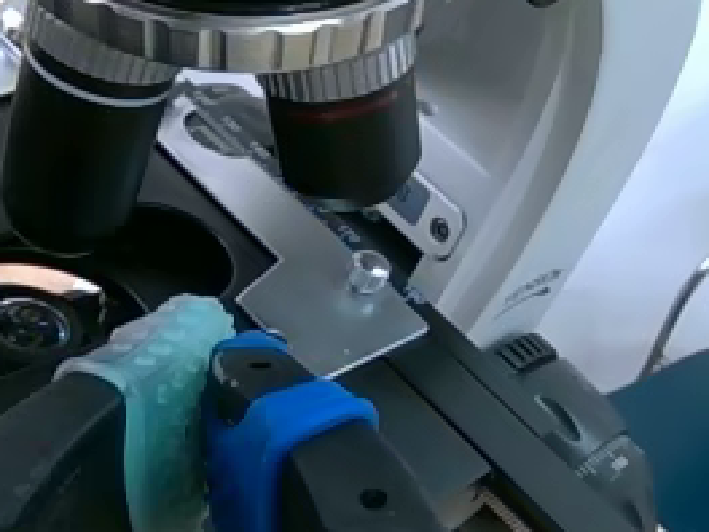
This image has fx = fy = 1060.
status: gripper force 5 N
Tell me the distance from the viewpoint to the spot at pixel (259,149). -> 23.5 centimeters
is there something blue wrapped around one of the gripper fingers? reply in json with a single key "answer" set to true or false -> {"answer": true}
Estimate how far from the lens the nosepiece at (226,44) is. -> 12.9 centimeters
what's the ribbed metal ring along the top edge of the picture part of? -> a microscope's rotating nosepiece
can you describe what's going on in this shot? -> this is a close-up of a microscope, with two dark objective lenses hanging above a black stage and a flat metal piece with a small clear knob on it. two black gripper fingers reach in from the bottom, one with a teal bumpy cover and the other with a blue band. the white body of the microscope curves up on the right.
Where along the depth axis is the spot at pixel (216,30), counting from the camera? -> 12.8 centimeters
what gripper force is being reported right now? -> the reported gripper force is 5 N.
Guess how far the spot at pixel (44,138) is from the lens. -> 15.2 centimeters
